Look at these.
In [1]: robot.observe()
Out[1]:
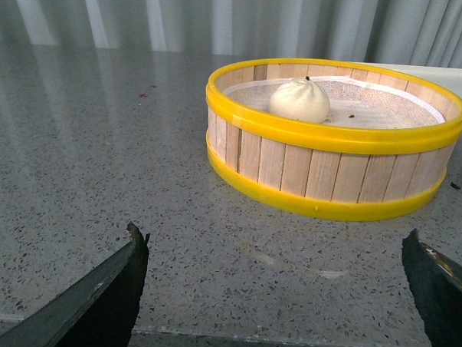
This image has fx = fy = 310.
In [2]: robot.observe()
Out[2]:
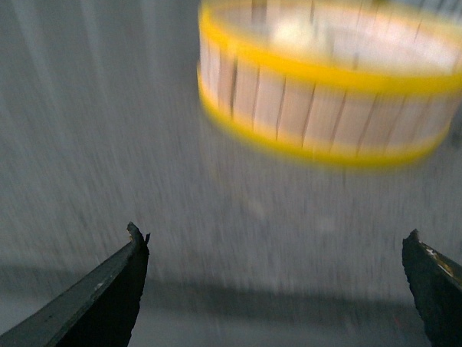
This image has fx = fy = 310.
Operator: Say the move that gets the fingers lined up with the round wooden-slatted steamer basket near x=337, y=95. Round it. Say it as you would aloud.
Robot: Right four centimetres, up three centimetres
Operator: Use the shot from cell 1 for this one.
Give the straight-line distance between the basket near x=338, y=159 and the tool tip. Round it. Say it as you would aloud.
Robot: Eleven centimetres
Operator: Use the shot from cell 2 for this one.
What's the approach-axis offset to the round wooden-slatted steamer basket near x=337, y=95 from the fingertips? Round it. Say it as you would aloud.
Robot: Nine centimetres
